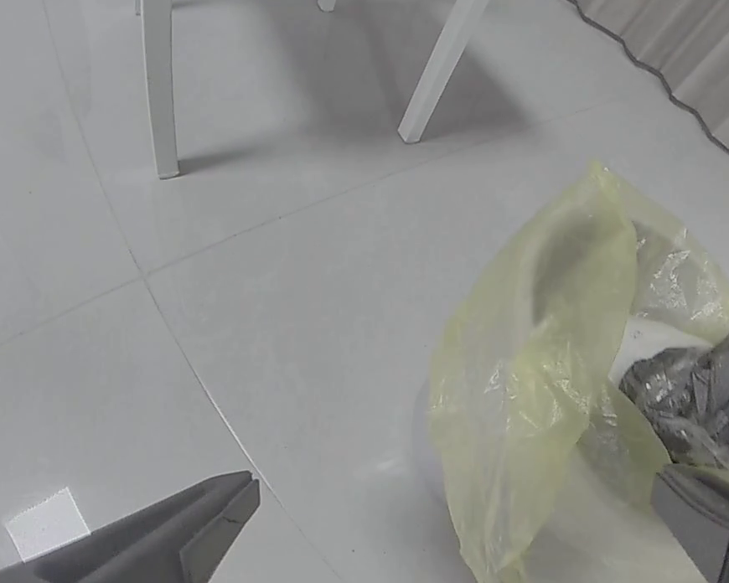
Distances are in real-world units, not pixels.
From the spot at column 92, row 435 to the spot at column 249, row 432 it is 136 millimeters.
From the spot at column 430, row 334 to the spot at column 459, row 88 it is 503 millimeters.
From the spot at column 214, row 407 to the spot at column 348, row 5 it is 782 millimeters.
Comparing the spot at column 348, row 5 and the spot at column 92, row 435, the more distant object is the spot at column 348, row 5.
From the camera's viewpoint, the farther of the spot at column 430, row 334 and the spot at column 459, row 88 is the spot at column 459, row 88.
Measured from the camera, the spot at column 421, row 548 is 361 millimeters away.
